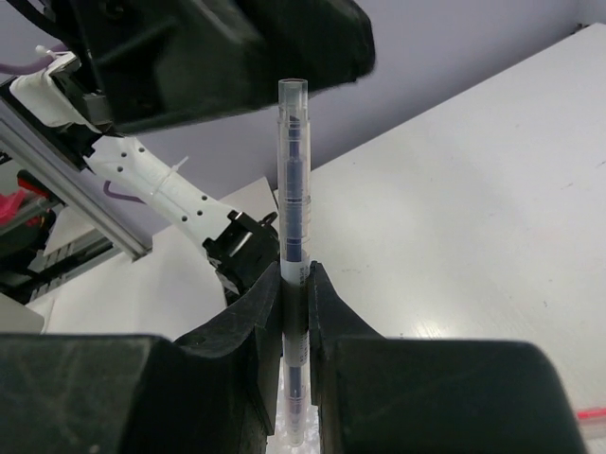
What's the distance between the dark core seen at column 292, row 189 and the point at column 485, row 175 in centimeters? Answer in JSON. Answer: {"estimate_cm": 52.3}
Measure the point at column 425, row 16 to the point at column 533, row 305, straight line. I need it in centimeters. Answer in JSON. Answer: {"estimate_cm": 53.1}
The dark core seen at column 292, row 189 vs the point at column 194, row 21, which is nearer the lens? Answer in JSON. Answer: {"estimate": "point at column 194, row 21"}
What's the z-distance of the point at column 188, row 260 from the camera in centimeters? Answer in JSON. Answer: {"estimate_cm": 68.7}
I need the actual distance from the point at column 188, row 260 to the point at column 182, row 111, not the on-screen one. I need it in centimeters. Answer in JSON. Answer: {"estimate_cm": 61.4}
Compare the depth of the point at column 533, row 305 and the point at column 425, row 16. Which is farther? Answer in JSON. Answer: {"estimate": "point at column 425, row 16"}
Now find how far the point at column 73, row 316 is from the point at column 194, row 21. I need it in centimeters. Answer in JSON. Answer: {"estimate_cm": 79.1}
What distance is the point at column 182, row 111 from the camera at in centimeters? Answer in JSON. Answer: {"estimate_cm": 11.1}
